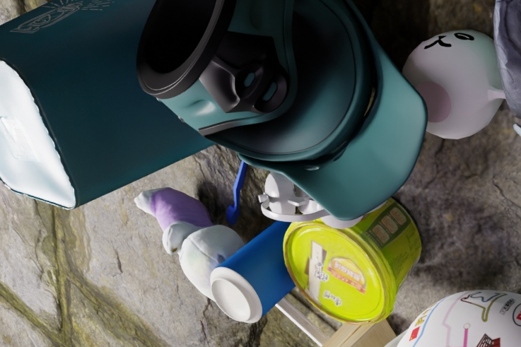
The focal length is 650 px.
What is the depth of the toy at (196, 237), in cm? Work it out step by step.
Endpoints: (140, 193), (213, 299)
True size ≈ 17.5 cm
Size in pixels = sqrt((213 - 140)^2 + (299 - 193)^2) = 129 px
Distance from the camera = focal length * true size / size in pixels = 650 * 17.5 / 129 = 88.2 cm
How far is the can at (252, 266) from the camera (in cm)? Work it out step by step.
Endpoints: (211, 287), (289, 224)
True size ≈ 12.3 cm
Size in pixels = sqrt((289 - 211)^2 + (287 - 224)^2) = 100 px
Distance from the camera = focal length * true size / size in pixels = 650 * 12.3 / 100 = 80.0 cm
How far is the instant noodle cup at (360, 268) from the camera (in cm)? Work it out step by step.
Endpoints: (282, 250), (422, 250)
True size ≈ 15.7 cm
Size in pixels = 422 - 282 = 140 px
Distance from the camera = focal length * true size / size in pixels = 650 * 15.7 / 140 = 72.9 cm
